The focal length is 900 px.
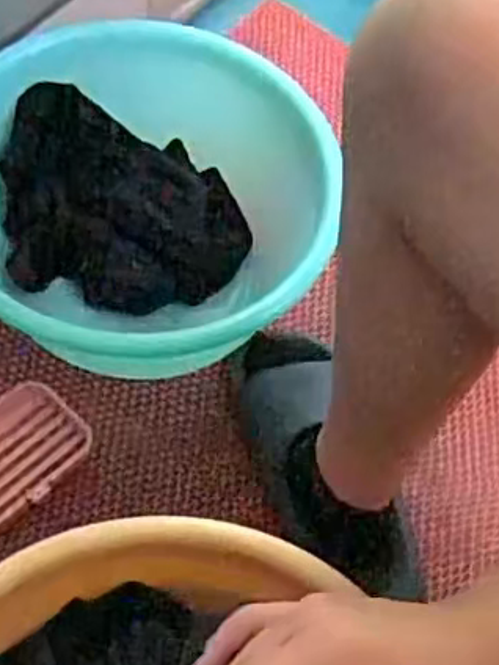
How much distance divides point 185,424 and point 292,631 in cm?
41.7

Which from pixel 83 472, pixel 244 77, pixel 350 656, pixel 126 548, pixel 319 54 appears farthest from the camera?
pixel 319 54

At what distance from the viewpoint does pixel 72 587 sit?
58.6cm

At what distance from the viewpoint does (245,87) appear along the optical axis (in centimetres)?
81.6

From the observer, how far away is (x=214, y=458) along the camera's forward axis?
734 mm

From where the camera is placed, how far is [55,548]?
1.860 feet

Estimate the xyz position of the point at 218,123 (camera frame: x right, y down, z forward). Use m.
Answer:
(-0.027, -0.184, 0.837)

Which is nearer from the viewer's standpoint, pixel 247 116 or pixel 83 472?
pixel 83 472

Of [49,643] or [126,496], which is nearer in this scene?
[49,643]

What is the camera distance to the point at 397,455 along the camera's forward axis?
1.935 feet

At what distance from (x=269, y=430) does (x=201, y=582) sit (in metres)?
0.17

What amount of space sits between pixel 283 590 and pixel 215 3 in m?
0.66

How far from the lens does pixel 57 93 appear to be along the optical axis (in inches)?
31.36

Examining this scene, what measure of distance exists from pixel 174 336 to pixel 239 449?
4.99 inches

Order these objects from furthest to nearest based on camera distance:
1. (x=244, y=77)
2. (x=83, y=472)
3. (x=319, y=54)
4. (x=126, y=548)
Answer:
(x=319, y=54), (x=244, y=77), (x=83, y=472), (x=126, y=548)

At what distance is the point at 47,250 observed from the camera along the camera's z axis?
0.83 m

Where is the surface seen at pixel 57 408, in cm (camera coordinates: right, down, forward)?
(-15.8, 6.4, 74.0)

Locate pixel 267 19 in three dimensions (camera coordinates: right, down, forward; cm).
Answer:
(2.0, -32.8, 100.6)

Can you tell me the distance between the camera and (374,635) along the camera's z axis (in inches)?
12.91

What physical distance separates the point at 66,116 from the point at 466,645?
0.61 m

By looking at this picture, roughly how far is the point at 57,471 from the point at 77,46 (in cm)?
34.7

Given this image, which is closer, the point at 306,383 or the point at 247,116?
the point at 306,383

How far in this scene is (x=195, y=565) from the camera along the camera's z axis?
0.59 meters
